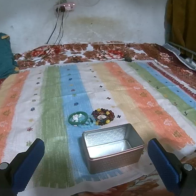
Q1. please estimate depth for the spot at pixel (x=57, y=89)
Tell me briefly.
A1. About 61.2 cm.

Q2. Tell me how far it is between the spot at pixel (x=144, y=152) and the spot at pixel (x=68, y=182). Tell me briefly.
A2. About 22.8 cm.

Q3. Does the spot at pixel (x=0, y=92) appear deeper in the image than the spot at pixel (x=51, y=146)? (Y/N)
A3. Y

